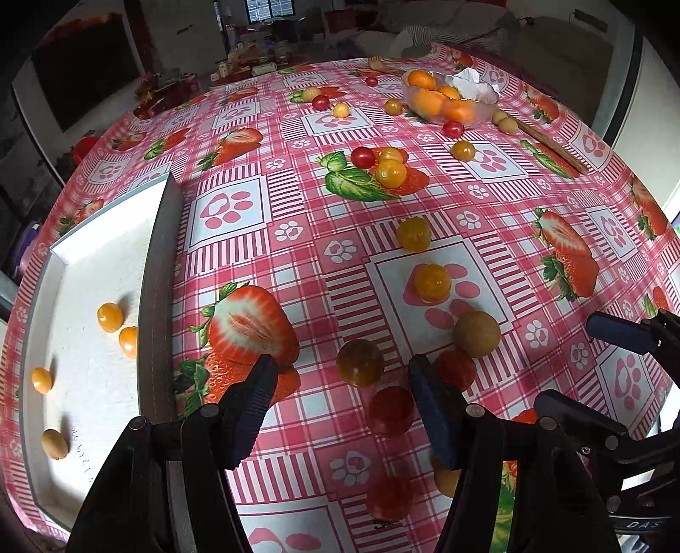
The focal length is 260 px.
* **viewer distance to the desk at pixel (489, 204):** 180 mm
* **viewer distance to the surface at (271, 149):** 237 mm
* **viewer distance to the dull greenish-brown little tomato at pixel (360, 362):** 113 mm
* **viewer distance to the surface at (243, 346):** 137 mm
